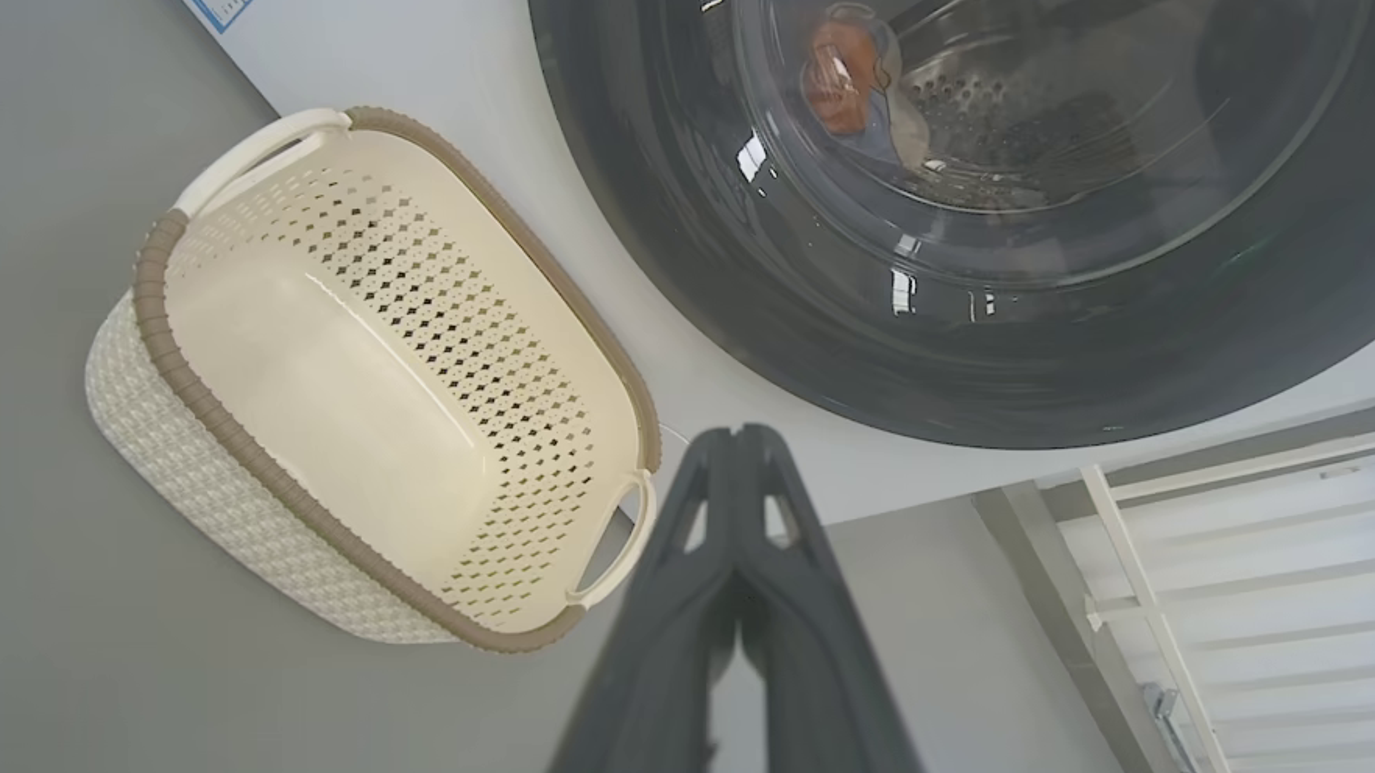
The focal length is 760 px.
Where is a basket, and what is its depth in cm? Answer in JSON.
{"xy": [364, 388], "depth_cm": 48.8}
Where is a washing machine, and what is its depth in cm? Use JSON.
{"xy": [1071, 116], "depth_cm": 39.5}
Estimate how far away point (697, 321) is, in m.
0.429
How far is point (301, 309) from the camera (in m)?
0.468
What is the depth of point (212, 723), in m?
0.353
